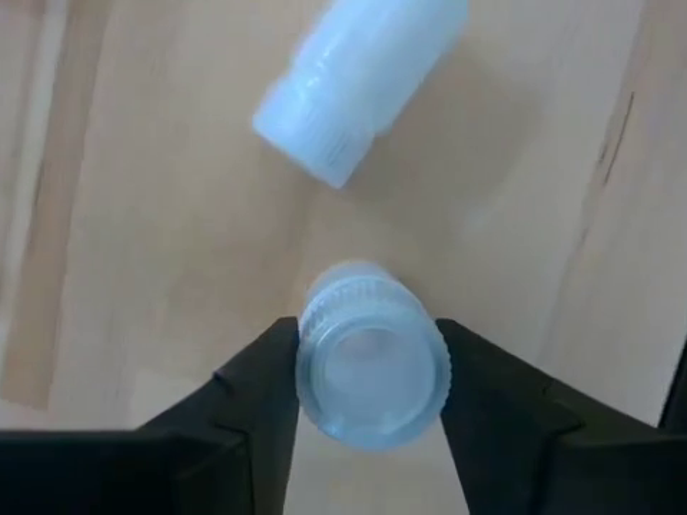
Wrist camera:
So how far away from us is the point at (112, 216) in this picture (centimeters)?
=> 14.6 cm or so.
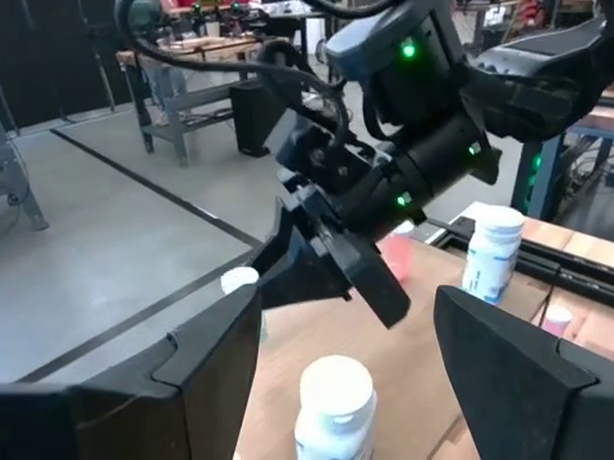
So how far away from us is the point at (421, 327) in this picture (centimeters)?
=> 35.8 cm or so.
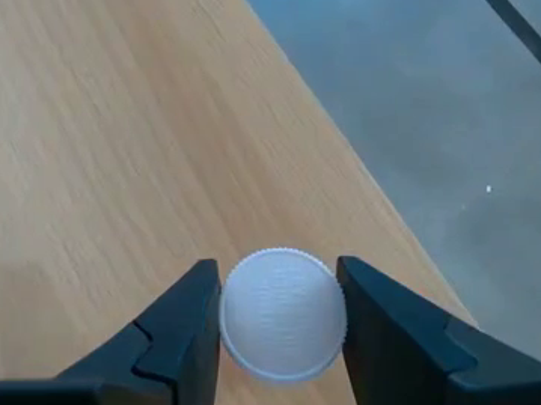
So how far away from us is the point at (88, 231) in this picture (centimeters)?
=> 15.9 cm or so.
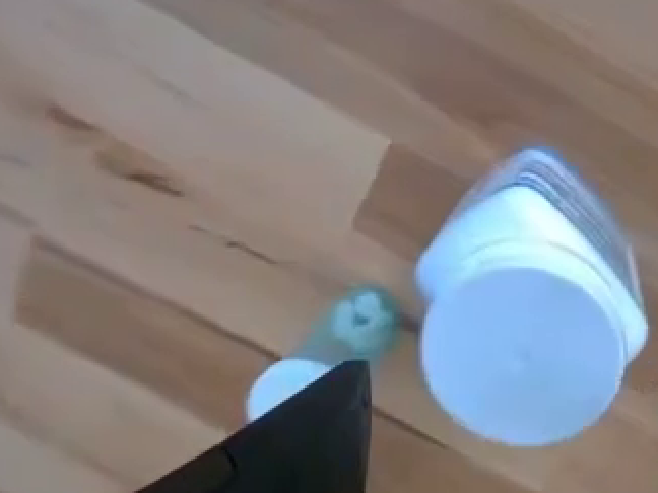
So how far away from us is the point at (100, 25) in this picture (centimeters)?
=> 22.7 cm or so.
